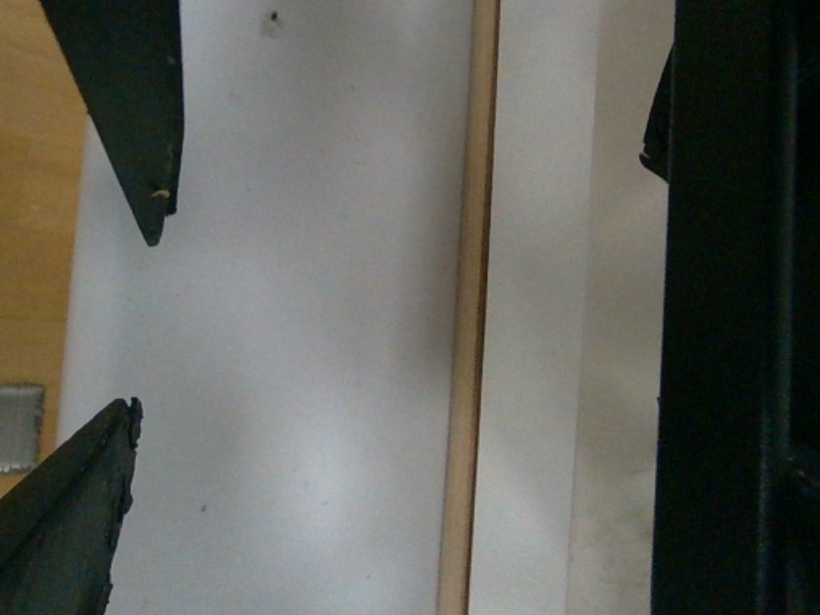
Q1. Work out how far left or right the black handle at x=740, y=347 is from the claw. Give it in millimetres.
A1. Looks like 43 millimetres right.

